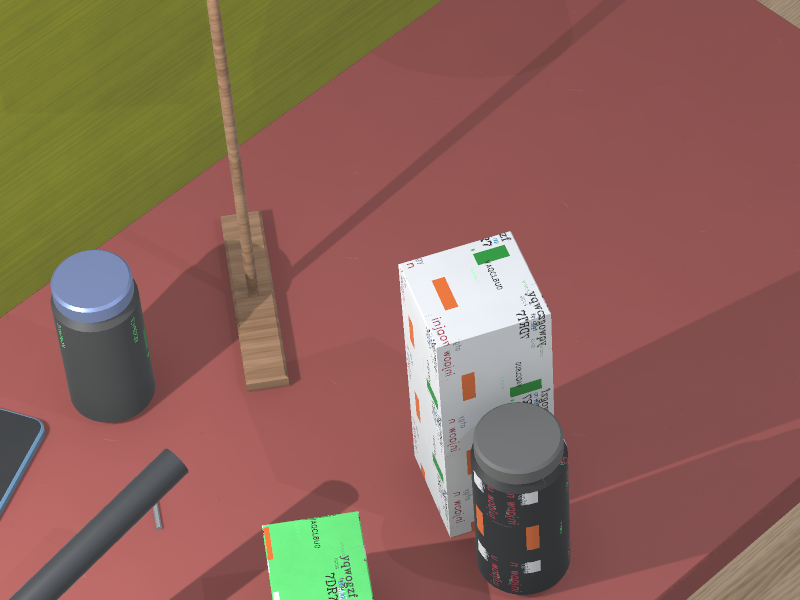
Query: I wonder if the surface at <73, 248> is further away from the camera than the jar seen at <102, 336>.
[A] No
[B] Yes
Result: [B] Yes
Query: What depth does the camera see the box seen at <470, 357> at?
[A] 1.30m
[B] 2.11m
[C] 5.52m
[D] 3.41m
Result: [B] 2.11m
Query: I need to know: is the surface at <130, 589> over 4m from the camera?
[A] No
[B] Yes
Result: [A] No
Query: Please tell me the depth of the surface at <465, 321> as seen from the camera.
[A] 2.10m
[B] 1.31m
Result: [A] 2.10m
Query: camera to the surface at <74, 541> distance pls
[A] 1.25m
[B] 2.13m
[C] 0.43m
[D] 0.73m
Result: [B] 2.13m
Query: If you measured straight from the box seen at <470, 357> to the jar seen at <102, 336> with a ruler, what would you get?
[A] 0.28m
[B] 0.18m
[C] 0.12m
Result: [A] 0.28m
